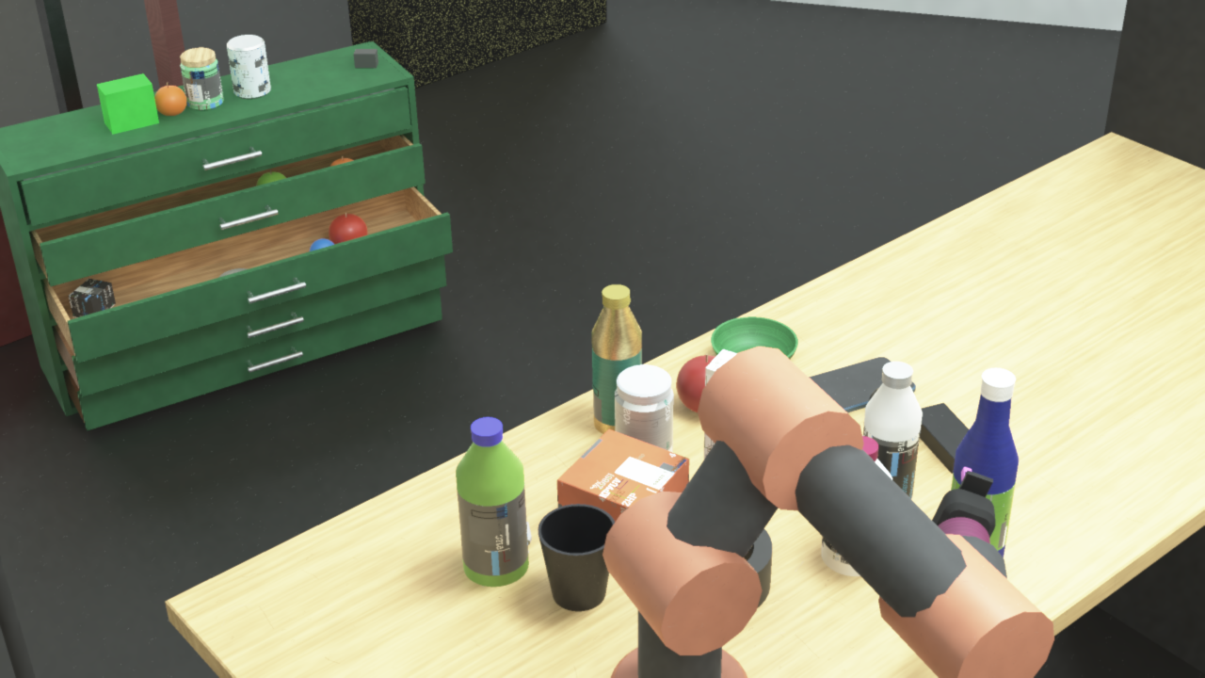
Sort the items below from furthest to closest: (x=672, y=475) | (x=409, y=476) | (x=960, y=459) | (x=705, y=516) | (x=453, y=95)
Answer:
(x=453, y=95), (x=409, y=476), (x=672, y=475), (x=960, y=459), (x=705, y=516)

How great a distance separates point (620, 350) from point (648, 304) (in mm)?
1889

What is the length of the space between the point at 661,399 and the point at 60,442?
1920 millimetres

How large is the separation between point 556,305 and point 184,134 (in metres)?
0.916

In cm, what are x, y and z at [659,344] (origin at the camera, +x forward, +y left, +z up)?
(353.7, -12.2, -1.1)

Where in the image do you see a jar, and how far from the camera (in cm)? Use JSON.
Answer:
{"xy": [645, 406], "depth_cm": 174.5}

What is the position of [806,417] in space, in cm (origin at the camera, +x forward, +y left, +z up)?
(130.7, -16.2, -6.2)

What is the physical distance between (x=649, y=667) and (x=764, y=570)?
0.676 feet

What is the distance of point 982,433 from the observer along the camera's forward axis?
5.099 ft

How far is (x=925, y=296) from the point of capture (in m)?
2.082

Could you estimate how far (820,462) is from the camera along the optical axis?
4.369 feet

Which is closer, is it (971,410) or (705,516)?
(705,516)

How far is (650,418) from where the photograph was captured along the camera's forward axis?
1.749m

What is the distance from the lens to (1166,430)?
1841 millimetres

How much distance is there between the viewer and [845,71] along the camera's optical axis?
4.671 metres

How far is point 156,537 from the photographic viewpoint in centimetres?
303.6

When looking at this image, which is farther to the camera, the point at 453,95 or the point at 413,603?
the point at 453,95

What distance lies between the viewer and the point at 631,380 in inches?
69.16
